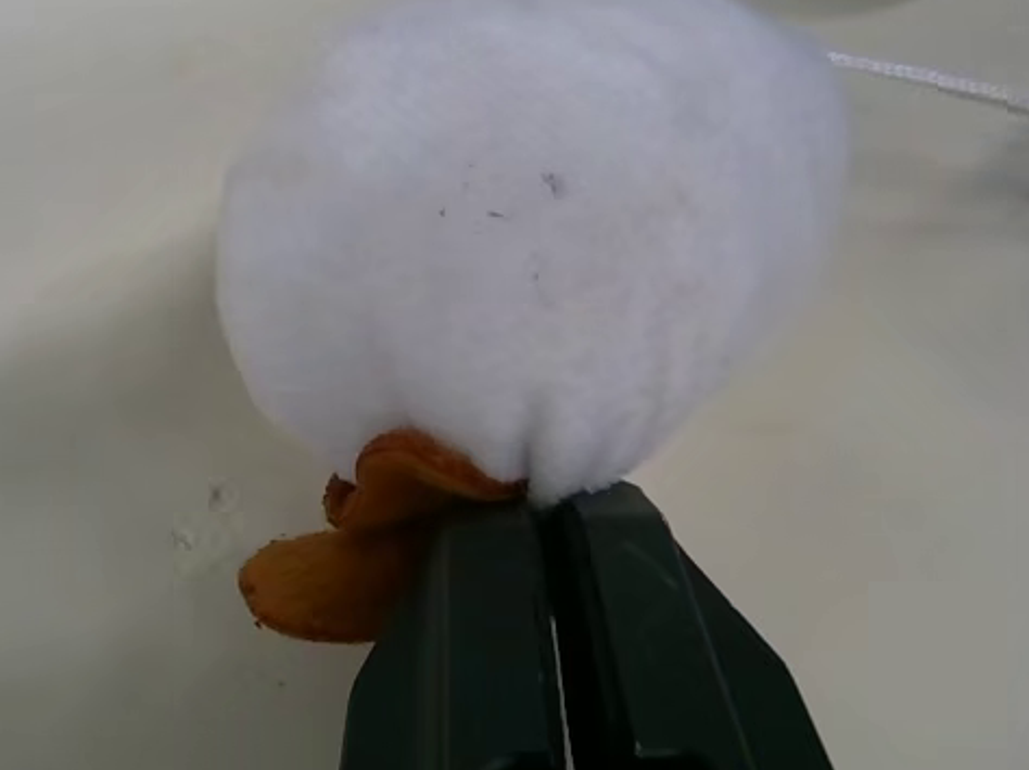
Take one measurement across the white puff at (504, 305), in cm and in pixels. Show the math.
Real size ≈ 5.2 cm
Edge pixels: (303, 111), (654, 450)
Size in pixels = √((654 − 303)² + (450 − 111)²) = 488 px
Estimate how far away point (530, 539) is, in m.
0.073
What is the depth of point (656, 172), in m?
0.086
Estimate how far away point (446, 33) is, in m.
0.092
